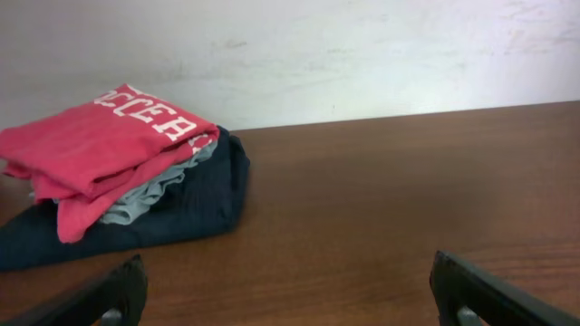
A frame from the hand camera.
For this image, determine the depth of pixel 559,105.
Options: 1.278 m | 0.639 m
0.639 m
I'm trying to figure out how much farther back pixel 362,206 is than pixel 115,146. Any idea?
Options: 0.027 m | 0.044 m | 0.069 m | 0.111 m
0.069 m
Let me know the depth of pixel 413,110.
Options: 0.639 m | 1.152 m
0.639 m
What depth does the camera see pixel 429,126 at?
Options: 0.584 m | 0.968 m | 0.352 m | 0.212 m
0.584 m
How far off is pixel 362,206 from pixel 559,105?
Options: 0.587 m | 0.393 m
0.587 m
